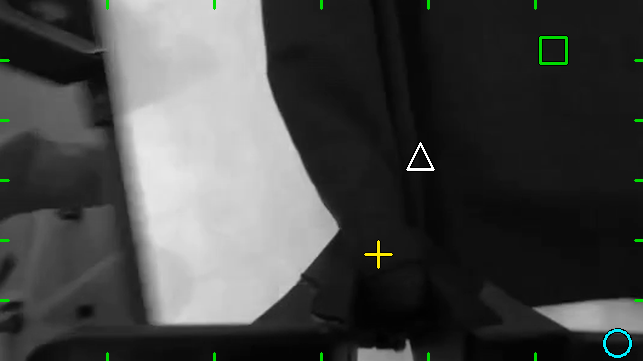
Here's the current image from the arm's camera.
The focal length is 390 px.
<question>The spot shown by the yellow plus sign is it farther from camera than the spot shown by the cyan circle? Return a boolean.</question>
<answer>true</answer>
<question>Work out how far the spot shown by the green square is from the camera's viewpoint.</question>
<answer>Looks like 0.117 m.</answer>
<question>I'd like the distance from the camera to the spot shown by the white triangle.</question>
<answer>Roughly 0.124 m.</answer>
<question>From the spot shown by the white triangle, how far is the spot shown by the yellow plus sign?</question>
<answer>They're about 0.050 m apart.</answer>
